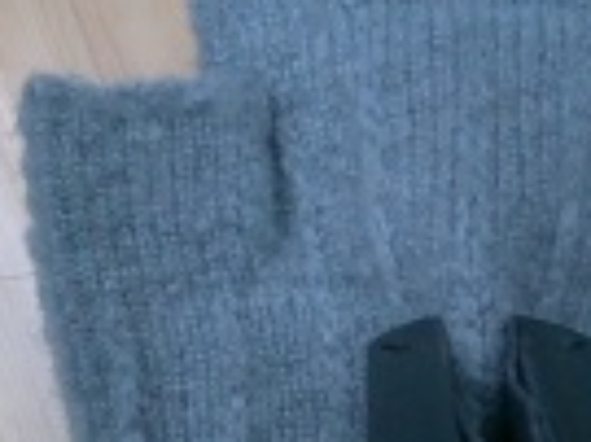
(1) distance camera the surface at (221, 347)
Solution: 4.9in
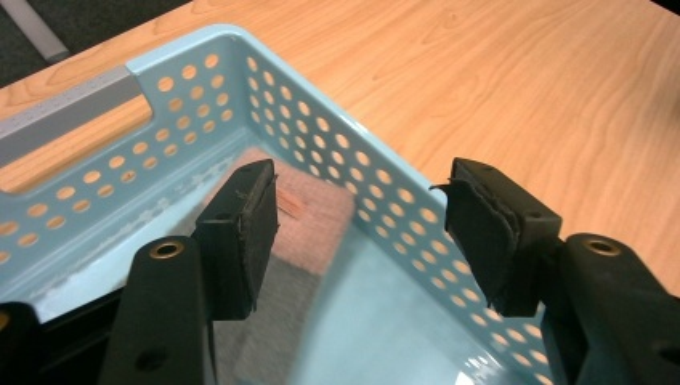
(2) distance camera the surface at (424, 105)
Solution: 12.0in
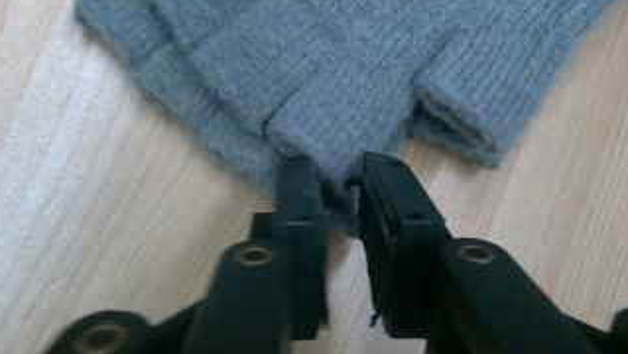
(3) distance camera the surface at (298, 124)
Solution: 3.8in
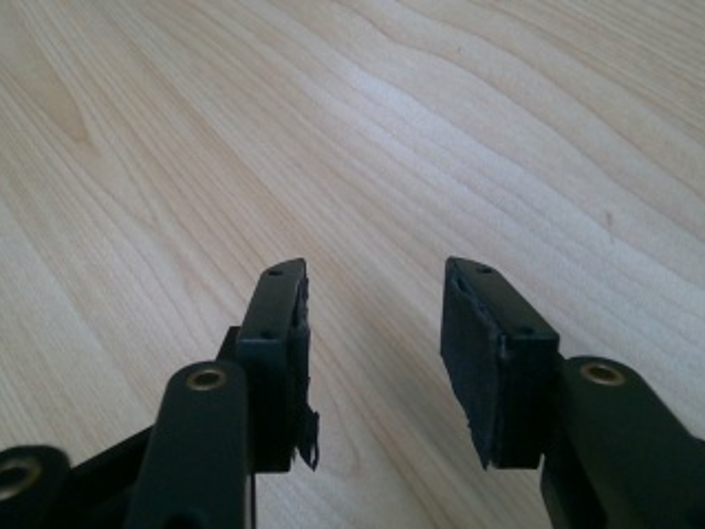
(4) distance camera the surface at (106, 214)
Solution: 6.6in
